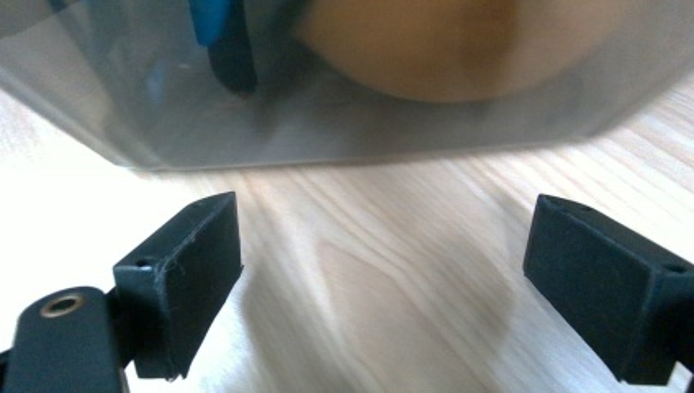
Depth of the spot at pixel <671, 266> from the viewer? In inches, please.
About 2.4 in from the camera.
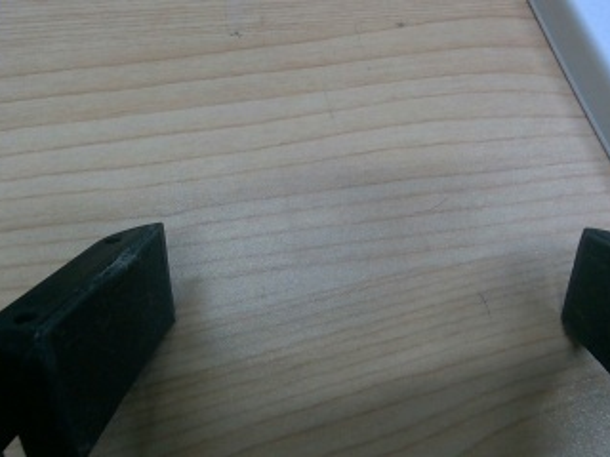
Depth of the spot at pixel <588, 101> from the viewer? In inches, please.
About 4.7 in from the camera.
